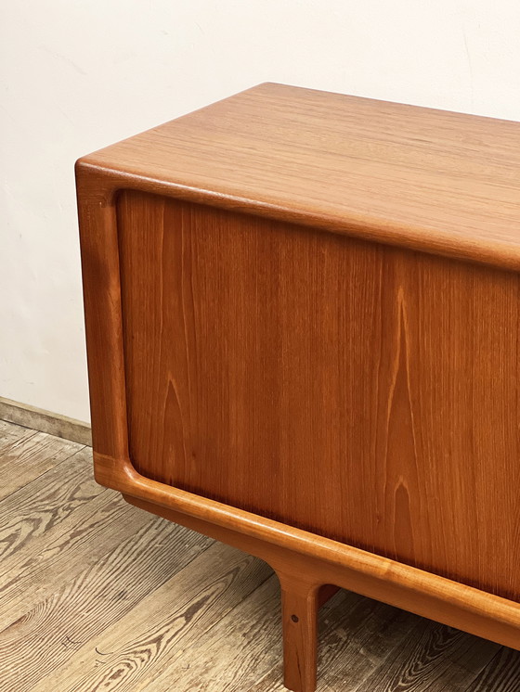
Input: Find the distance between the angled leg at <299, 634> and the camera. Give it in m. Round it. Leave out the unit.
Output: 2.2
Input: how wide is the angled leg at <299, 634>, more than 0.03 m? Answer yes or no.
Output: yes
